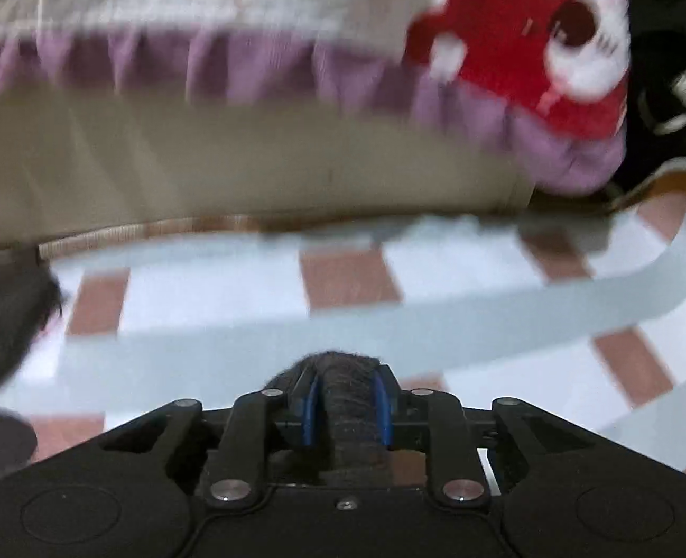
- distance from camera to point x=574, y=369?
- I'd say 25.1 cm.
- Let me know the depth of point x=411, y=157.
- Roughly 33.7 cm.
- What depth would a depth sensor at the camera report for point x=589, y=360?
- Somewhere near 25.6 cm.
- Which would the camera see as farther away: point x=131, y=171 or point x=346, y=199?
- It's point x=346, y=199.
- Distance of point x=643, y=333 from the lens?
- Point x=643, y=333 sits about 27.5 cm away.
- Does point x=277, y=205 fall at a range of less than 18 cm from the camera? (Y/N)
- N
